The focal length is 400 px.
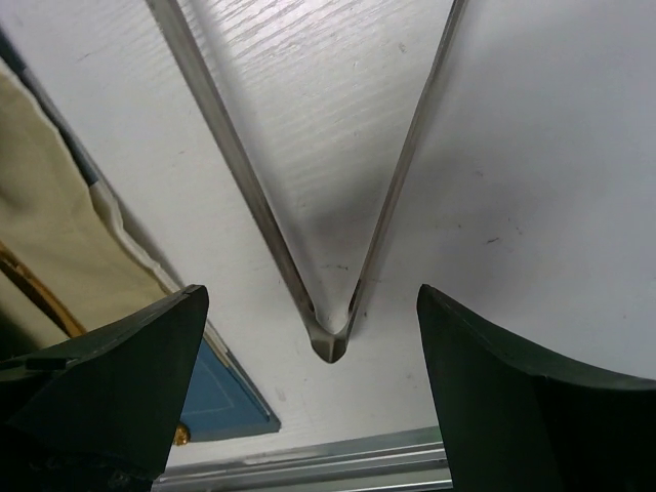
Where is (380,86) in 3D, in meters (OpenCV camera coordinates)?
(0.023, -0.073, 0.176)

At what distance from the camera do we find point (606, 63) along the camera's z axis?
0.524 ft

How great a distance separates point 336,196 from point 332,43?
0.07 metres

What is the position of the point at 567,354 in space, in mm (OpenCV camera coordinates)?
(140, 60, 232)

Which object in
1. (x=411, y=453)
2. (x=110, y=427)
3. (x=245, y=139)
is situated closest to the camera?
(x=110, y=427)

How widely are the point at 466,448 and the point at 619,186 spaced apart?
151 millimetres

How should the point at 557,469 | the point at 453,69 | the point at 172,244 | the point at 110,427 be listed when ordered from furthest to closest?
1. the point at 172,244
2. the point at 453,69
3. the point at 110,427
4. the point at 557,469

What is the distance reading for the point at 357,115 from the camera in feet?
0.60

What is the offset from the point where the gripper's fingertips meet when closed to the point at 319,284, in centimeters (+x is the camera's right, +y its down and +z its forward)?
(0.1, 0.2, 8.3)

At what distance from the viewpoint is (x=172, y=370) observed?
0.392 ft

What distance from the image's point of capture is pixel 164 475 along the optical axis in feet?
1.19

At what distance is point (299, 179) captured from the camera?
0.20 m

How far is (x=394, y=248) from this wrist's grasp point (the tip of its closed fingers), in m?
0.08

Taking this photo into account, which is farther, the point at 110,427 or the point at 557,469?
the point at 110,427

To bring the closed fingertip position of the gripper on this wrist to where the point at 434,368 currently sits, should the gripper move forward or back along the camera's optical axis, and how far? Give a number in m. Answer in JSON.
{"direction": "back", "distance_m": 0.019}

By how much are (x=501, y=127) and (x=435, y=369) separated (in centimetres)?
11.3

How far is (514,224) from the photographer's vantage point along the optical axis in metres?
0.20

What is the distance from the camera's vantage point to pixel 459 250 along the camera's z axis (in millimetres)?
210

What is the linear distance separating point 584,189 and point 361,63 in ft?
0.39

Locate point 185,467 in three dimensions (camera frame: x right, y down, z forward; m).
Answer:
(-0.126, 0.189, 0.348)

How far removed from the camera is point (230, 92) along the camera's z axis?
0.19 m

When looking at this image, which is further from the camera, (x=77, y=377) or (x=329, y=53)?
(x=329, y=53)

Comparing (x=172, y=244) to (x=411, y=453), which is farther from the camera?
(x=411, y=453)

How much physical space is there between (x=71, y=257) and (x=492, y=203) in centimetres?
24.0

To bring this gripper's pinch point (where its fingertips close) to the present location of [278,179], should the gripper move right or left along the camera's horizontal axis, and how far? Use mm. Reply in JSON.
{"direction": "left", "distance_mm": 19}

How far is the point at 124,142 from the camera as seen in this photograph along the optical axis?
0.673 ft

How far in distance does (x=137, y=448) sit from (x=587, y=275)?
0.21m
